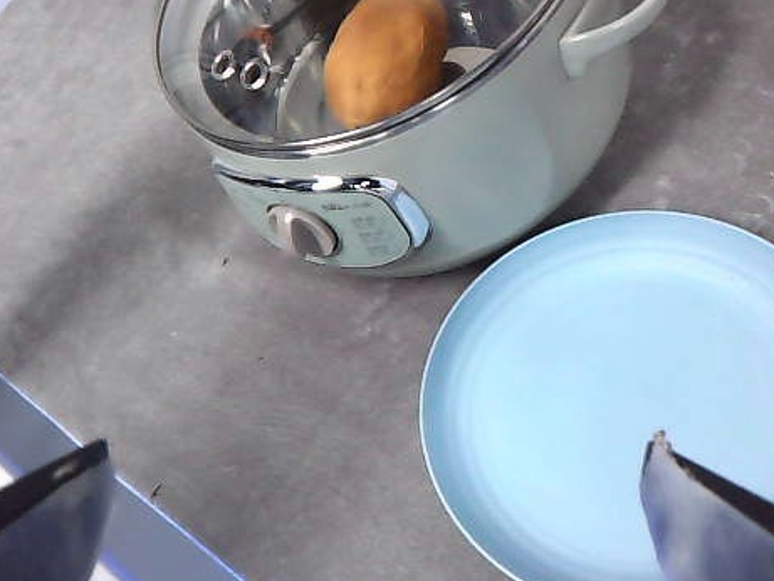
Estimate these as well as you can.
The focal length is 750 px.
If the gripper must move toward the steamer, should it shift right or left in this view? right
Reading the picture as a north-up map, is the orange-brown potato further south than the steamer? no
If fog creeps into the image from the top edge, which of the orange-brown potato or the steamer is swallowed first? the orange-brown potato
